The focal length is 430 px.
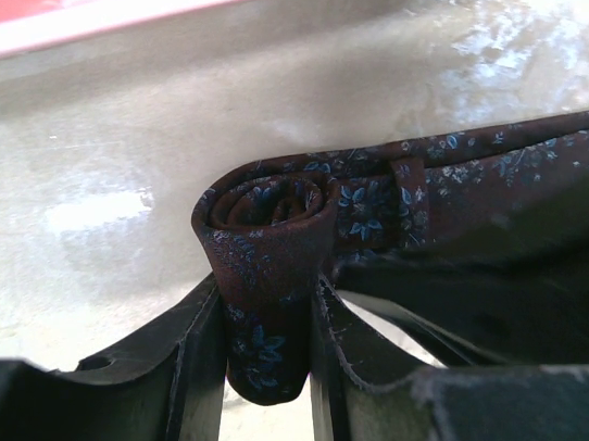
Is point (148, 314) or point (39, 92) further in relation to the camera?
point (148, 314)

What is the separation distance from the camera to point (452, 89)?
18.0 centimetres

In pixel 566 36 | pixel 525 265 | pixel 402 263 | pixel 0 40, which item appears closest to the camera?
pixel 0 40

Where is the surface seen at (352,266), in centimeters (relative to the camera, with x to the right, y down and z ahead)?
(2.2, 1.8, 16.3)

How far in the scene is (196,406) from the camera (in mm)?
80

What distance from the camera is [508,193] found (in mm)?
177

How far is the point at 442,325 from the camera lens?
0.11m

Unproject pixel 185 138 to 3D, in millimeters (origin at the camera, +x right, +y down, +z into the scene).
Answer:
(-43, -32, 166)

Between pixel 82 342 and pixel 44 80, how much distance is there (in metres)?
0.11

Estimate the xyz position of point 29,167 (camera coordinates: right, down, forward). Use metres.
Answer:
(-0.101, -0.020, 0.159)

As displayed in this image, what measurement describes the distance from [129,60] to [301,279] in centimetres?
10.4

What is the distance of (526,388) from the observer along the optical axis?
33mm

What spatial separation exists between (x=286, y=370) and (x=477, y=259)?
62 millimetres

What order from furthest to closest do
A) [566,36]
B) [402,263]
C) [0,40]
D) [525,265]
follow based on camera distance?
[566,36] > [402,263] > [525,265] > [0,40]

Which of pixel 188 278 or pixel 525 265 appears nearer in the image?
pixel 525 265

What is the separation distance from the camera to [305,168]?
171 mm

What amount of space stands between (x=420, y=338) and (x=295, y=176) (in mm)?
73

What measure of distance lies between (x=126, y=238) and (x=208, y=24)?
9.1 centimetres

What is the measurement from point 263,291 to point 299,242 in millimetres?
16

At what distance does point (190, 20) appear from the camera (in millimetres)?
152

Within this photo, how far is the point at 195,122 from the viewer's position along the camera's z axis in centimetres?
16.5

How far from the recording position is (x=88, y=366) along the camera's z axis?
0.07 meters
